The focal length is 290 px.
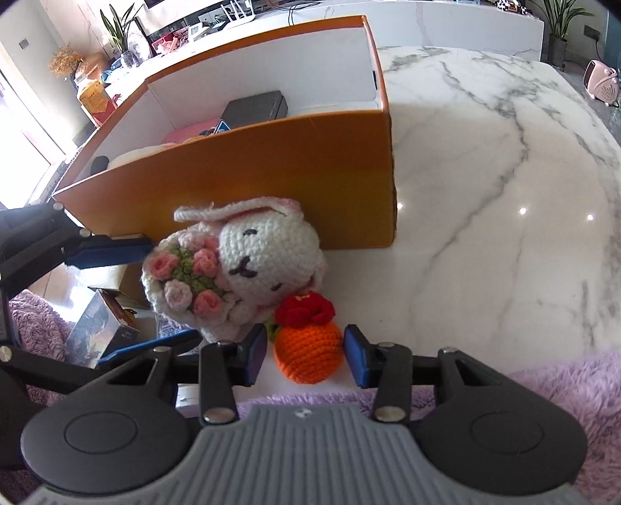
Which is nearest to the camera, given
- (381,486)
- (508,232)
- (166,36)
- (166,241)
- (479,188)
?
(381,486)

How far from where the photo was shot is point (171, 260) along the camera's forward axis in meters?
0.155

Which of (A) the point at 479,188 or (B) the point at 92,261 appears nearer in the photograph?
(B) the point at 92,261

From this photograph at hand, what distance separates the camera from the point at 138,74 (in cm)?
149.8

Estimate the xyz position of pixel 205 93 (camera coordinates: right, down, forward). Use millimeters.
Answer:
(-131, -219, 319)

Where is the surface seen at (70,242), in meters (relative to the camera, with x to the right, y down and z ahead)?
(-0.123, -0.010, 0.115)

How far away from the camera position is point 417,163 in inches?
9.76

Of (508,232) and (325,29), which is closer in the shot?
(508,232)

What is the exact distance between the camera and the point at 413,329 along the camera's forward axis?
17.9cm

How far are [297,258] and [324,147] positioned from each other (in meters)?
0.059

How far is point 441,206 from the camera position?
0.719 ft

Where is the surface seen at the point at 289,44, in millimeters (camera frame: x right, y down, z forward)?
(-18, -236, 251)

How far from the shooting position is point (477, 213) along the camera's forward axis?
0.682 feet

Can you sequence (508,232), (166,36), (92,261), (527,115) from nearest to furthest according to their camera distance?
(92,261), (508,232), (527,115), (166,36)

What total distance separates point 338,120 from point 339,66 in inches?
8.28

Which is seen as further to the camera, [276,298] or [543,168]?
[543,168]

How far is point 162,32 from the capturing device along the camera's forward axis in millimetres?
1433

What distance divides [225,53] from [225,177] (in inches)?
8.86

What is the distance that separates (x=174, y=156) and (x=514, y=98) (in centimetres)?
41.2

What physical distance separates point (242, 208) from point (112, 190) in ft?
0.364

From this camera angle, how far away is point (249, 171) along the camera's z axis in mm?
155

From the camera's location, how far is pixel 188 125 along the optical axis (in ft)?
1.199

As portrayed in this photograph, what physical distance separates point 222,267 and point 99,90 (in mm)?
652
